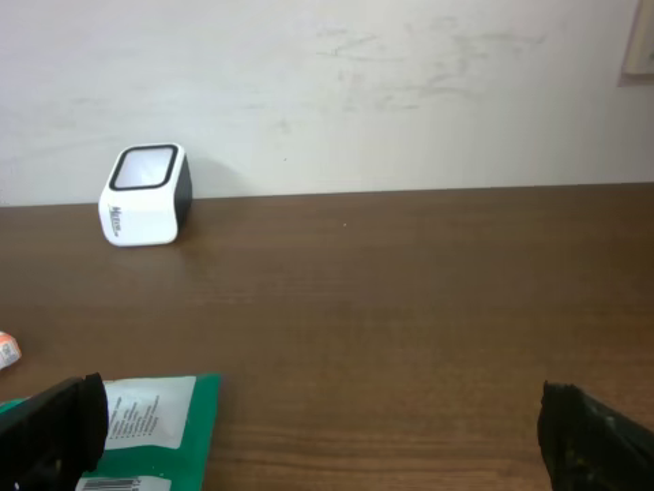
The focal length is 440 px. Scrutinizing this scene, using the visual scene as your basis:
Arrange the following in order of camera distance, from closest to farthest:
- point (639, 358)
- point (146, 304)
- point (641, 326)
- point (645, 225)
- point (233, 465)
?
1. point (233, 465)
2. point (639, 358)
3. point (641, 326)
4. point (146, 304)
5. point (645, 225)

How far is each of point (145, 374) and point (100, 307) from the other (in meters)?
0.119

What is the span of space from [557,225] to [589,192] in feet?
0.380

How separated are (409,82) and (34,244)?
515mm

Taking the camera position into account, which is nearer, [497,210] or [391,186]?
[497,210]

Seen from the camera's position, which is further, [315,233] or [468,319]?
[315,233]

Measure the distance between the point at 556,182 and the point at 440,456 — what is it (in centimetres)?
47.0

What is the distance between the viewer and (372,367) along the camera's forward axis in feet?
1.098

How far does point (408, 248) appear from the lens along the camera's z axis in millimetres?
485

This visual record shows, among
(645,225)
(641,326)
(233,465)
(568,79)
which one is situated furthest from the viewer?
(568,79)

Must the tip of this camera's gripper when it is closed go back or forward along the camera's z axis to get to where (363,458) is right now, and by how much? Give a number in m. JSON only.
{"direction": "forward", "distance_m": 0.174}

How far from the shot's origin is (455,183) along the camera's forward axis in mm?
618

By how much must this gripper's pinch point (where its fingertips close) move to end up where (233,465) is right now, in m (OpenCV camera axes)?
(-0.054, 0.101, 0.174)

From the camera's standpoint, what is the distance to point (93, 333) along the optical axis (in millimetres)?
389

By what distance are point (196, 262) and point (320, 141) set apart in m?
0.236

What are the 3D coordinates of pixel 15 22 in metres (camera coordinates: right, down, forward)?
(-0.390, -0.279, 0.534)

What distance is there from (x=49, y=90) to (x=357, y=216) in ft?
1.458

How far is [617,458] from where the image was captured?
0.071 metres

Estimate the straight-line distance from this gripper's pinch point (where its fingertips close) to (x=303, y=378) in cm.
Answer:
24.4

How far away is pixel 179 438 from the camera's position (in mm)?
250

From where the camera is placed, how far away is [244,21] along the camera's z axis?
52.3cm

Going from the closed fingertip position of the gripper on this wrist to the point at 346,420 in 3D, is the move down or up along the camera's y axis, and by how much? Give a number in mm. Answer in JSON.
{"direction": "down", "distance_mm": 82}

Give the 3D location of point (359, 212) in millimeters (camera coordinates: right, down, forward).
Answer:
(41, -43, 575)

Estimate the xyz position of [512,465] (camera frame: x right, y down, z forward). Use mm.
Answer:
(109, 129, 261)

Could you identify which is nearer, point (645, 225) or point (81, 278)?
point (81, 278)

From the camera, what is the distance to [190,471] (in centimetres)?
23.4

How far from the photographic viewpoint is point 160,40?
538 millimetres
